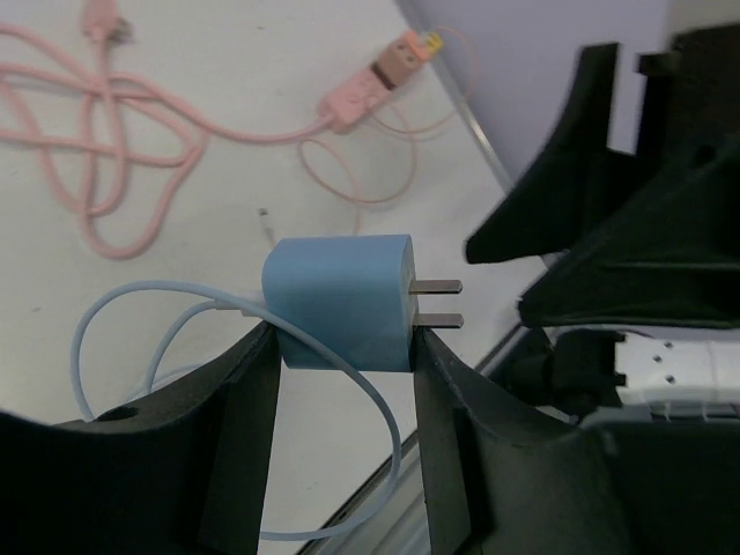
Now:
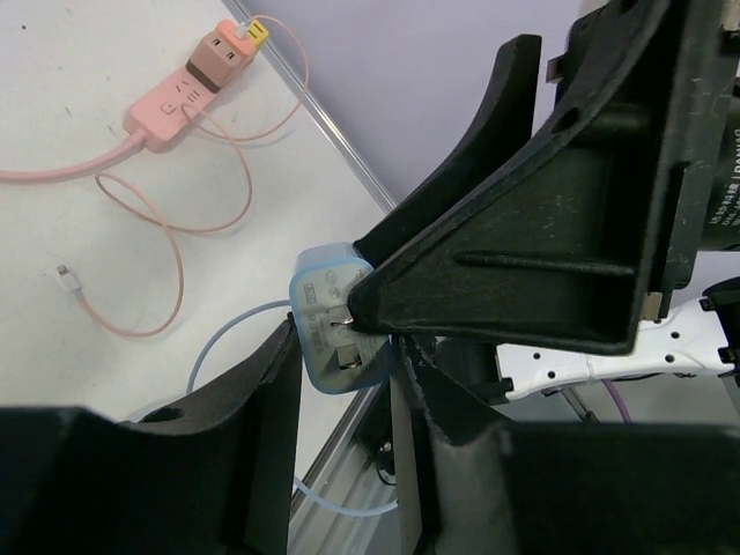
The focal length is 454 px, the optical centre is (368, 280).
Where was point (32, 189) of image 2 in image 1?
[250, 148]
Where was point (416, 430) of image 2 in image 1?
on the gripper
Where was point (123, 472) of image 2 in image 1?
on the gripper
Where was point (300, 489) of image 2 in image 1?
on the gripper
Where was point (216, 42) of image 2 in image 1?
[400, 47]
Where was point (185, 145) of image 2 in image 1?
[360, 131]
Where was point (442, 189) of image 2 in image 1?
moved
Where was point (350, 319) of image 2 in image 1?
moved
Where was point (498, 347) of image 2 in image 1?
[617, 346]
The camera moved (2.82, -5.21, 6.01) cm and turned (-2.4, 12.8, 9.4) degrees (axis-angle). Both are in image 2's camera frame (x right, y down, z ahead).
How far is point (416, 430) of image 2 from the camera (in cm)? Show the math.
In image 1: it moves with the camera, so can't triangulate
Depth: about 3.3 cm
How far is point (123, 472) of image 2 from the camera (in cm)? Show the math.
In image 1: it moves with the camera, so can't triangulate
Depth: about 3.1 cm
